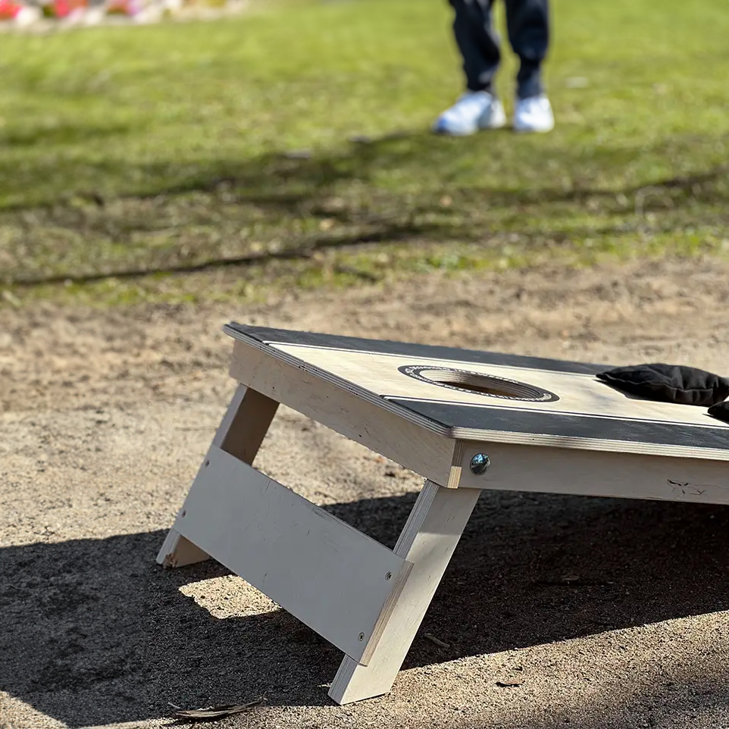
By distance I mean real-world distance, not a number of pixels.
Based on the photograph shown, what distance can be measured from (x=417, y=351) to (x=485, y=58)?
29.9 ft

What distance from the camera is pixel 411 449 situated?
179 inches

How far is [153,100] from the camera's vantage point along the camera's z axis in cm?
1808

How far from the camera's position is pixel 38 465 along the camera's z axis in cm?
691

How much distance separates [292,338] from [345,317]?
13.4 ft

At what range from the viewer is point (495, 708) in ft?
14.8

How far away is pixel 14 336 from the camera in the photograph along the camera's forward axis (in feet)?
30.6

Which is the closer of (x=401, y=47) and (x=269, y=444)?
(x=269, y=444)

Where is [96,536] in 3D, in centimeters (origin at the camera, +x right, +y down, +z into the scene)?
(-73, 47, 605)

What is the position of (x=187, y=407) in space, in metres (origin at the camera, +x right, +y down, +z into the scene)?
(-0.63, 0.15, 7.91)

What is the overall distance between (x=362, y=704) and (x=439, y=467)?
1.73 ft

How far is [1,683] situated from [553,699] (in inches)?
46.0

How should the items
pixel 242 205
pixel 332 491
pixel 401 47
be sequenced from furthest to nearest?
pixel 401 47
pixel 242 205
pixel 332 491

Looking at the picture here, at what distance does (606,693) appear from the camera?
4.59 m

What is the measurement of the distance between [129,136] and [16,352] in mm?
7165

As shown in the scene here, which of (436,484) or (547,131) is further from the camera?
(547,131)

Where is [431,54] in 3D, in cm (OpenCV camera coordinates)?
(69, -317, 2255)

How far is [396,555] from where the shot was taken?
14.7 feet

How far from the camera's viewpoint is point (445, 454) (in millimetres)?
4363

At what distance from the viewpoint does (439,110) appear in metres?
17.1

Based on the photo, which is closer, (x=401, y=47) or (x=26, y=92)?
(x=26, y=92)

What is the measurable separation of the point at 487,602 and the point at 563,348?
12.2 feet

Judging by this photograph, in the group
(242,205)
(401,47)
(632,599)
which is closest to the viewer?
(632,599)
